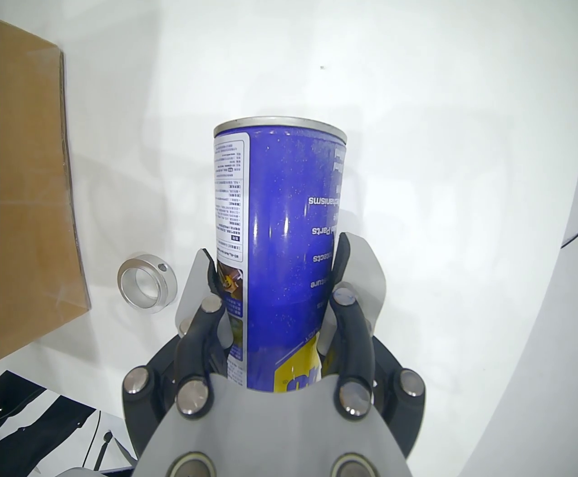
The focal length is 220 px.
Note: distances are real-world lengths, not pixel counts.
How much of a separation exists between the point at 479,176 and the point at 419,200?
0.038 meters

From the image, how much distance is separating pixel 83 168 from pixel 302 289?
216mm

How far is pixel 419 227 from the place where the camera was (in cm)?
14.6

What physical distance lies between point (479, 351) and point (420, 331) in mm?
47

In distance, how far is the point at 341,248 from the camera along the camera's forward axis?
0.103 meters

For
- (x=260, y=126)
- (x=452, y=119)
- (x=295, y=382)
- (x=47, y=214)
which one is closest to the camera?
(x=260, y=126)

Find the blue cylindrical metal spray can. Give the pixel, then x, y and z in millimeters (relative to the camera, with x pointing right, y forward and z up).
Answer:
[280,203], at (-3, 78, 12)

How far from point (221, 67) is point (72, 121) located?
0.140 metres

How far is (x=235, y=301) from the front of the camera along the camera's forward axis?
9.4 centimetres

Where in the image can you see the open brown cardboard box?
(30, 180)

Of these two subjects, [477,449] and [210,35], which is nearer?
[210,35]

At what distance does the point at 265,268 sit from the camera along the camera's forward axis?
84mm

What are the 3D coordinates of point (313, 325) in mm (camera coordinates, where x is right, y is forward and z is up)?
(10, 95, -37)

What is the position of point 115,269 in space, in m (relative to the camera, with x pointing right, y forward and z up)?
(-0.159, 0.196, -0.029)

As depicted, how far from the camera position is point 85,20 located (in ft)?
0.478

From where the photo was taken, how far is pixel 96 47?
0.492 feet

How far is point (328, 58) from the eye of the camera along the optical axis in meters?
0.130

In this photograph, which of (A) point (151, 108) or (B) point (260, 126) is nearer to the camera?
(B) point (260, 126)

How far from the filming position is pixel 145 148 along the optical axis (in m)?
0.163
